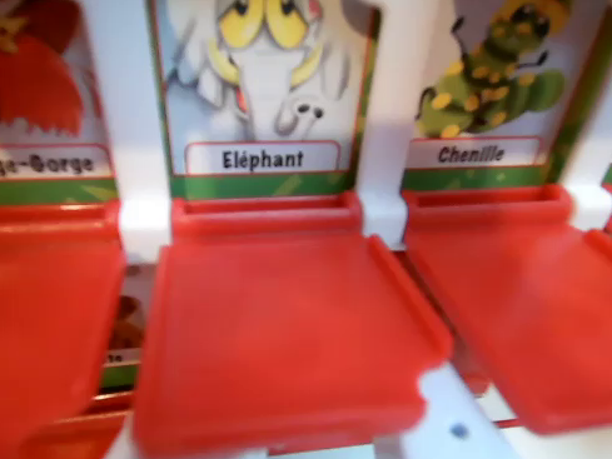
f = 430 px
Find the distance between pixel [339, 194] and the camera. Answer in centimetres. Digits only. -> 6.1
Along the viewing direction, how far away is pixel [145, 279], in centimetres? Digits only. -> 6.2
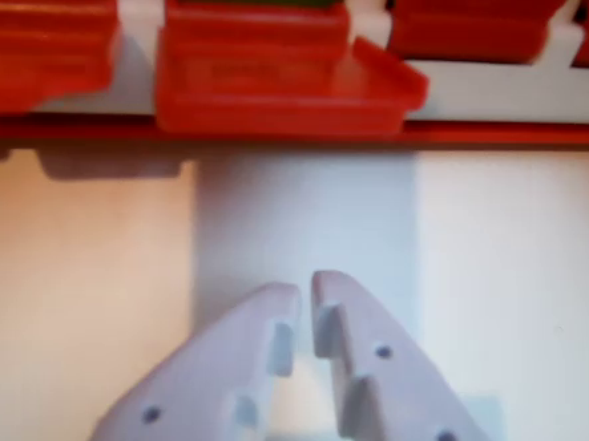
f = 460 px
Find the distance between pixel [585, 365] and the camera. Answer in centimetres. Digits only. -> 9.5
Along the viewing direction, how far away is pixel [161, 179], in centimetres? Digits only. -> 8.0
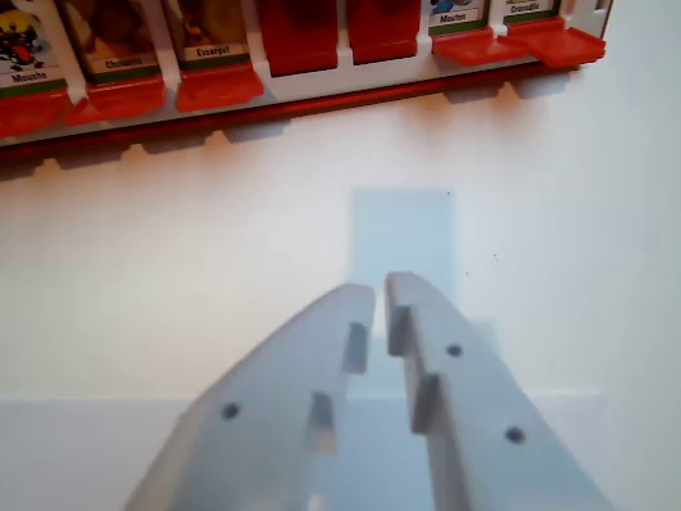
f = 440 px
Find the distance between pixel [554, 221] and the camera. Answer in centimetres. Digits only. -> 19.1
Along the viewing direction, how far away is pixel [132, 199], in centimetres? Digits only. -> 17.0
